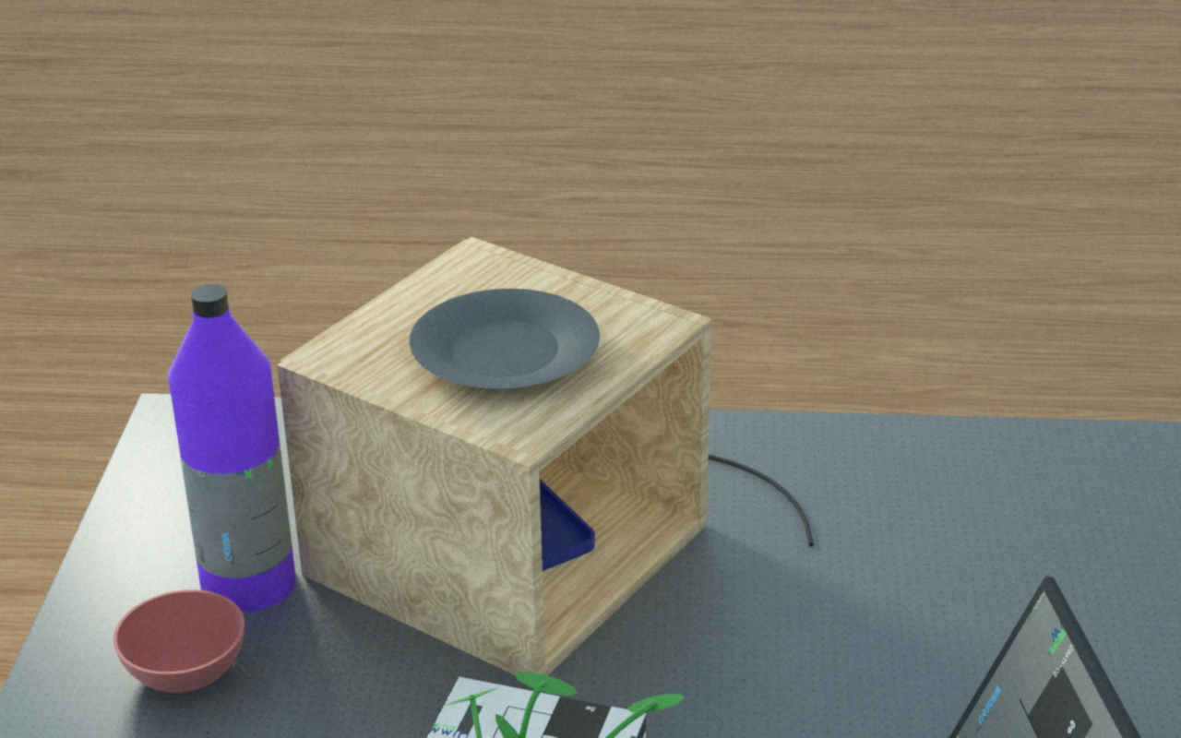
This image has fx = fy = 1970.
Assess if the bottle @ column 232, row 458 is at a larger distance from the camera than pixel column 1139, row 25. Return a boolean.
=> false
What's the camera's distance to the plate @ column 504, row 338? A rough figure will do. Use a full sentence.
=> The distance between the lens and the plate @ column 504, row 338 is 1.7 m.
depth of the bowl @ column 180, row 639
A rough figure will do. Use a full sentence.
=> The bowl @ column 180, row 639 lies at roughly 1.7 m from the camera.
